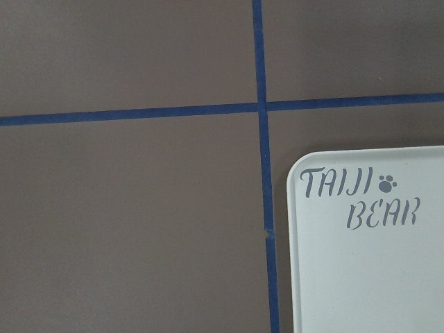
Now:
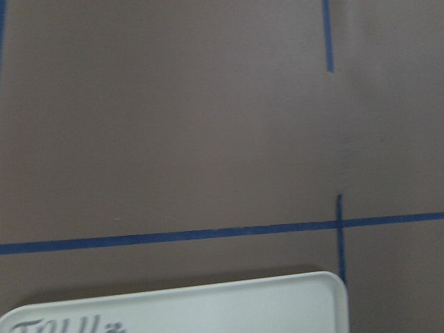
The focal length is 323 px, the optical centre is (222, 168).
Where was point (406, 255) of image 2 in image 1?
out of view
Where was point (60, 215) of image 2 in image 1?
[332, 73]
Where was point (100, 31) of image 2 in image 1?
out of view
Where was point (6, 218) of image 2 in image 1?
[286, 76]
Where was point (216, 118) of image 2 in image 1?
out of view
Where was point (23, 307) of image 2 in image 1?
[312, 154]
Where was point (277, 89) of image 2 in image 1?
out of view
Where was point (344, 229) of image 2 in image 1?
out of view
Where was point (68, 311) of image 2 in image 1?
[345, 162]
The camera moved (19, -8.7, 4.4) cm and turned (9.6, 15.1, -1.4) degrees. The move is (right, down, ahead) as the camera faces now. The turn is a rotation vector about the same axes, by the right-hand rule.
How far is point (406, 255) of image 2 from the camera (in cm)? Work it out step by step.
Same point in image 1: out of view, so can't triangulate
Depth by eye ~ 44.0 cm
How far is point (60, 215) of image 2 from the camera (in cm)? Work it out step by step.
Same point in image 1: (332, 73)
Lens distortion: small
Corrected for the turn = (332, 73) rotated by (-9.6, -15.1, 1.4) degrees = (242, 135)
Disparity in x = 242 - 60 = 182 px
Pixels from centre = 242 - 222 = 20 px
Depth = (focal length * move right - pixels from centre * move ahead) / disparity = (323 * 19 - 20 * 4.4) / 182 = (6137 - 88) / 182 = 6049 / 182 = 33.2 cm
